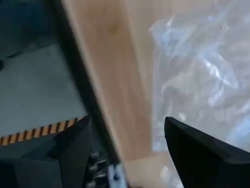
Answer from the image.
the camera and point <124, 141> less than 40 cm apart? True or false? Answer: true
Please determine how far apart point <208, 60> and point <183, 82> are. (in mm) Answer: 33 mm
